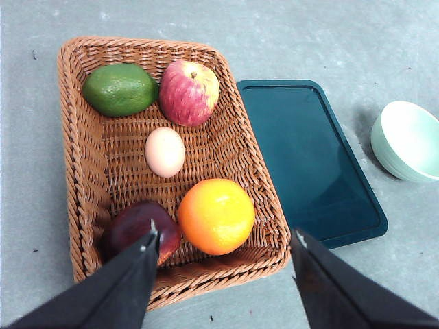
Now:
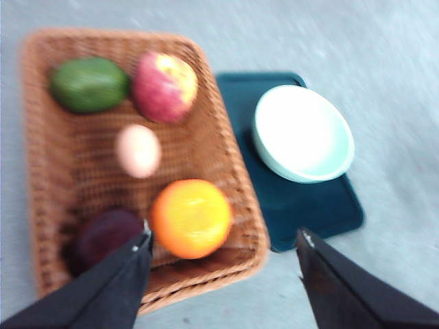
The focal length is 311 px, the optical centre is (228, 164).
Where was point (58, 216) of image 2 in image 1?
[92, 209]
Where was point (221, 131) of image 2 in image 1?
[244, 134]
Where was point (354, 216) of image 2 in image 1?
[377, 223]
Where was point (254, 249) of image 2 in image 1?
[278, 248]
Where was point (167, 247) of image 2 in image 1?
[194, 243]
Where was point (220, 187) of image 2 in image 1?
[243, 188]
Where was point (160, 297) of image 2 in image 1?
[189, 288]
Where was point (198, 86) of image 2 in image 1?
[221, 91]
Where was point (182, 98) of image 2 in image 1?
[206, 102]
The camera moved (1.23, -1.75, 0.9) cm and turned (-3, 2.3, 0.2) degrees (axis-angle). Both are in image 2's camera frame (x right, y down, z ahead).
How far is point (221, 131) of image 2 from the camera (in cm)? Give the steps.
In image 1: (244, 134)
Lens distortion: small
Corrected for the turn = (244, 134) rotated by (3, -2.3, -0.2) degrees = (231, 117)
Parallax in y = 117 − 131 = -14 px
Pixels from centre = 117 − 164 = -47 px
Depth = (focal length × move down − pixels from centre × move ahead) ÷ parallax = (311 × (-1.75) − (-47) × 0.9) ÷ (-14) = (-544.25 − (-42.3)) ÷ (-14) = -501.95 ÷ (-14) = 35.9 cm
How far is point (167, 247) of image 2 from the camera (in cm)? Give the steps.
In image 1: (194, 243)
Lens distortion: small
Corrected for the turn = (194, 243) rotated by (3, -2.3, -0.2) degrees = (182, 226)
Parallax in y = 226 − 247 = -21 px
Pixels from centre = 226 − 164 = 62 px
Depth = (focal length × move down − pixels from centre × move ahead) ÷ parallax = (311 × (-1.75) − 62 × 0.9) ÷ (-21) = (-544.25 − 55.8) ÷ (-21) = -600.05 ÷ (-21) = 28.6 cm
